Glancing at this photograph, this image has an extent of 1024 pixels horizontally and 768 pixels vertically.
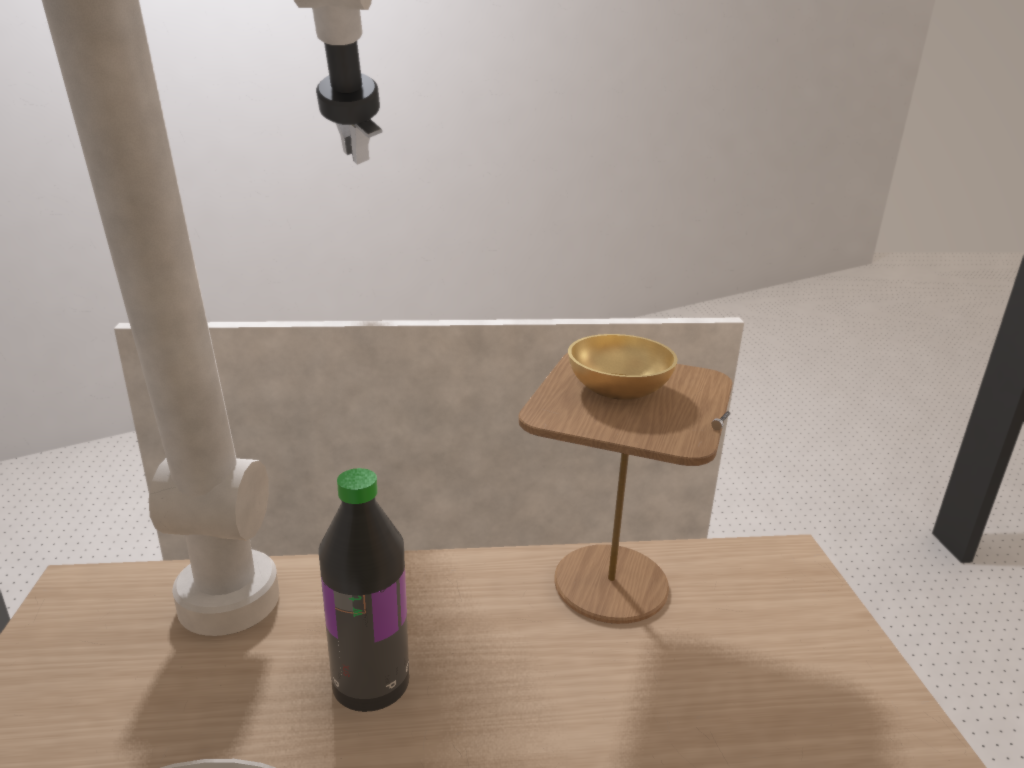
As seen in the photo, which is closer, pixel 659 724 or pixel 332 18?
pixel 659 724

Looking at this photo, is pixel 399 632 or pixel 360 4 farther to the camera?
pixel 360 4

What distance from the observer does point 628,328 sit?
3.512 ft

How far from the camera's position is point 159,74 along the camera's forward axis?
93.91 inches

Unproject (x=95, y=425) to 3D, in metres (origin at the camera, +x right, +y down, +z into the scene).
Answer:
(-1.483, 0.148, 2.678)

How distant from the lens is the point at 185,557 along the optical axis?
1160 millimetres

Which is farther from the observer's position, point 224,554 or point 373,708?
point 224,554

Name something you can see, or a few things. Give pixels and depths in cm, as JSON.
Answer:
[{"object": "bowl", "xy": [621, 361], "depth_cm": 73.5}]

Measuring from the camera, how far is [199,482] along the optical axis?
0.65 metres

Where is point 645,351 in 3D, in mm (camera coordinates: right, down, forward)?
(129, -32, 729)

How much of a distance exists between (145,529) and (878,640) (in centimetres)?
209.6

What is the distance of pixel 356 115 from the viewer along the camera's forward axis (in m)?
0.97

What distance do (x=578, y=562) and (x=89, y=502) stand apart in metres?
2.08

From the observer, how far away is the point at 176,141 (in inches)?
97.77

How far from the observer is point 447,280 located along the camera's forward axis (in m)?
3.27

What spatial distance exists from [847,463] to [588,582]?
2.23 m

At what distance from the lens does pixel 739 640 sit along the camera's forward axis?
72.3cm

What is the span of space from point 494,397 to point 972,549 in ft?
5.91
